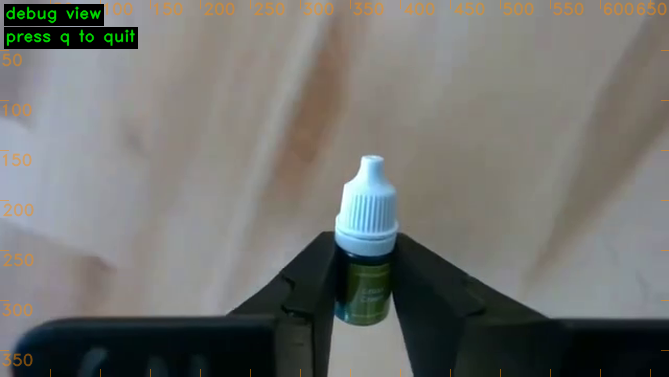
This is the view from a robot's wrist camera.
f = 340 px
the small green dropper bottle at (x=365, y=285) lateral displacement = 2 millimetres to the left
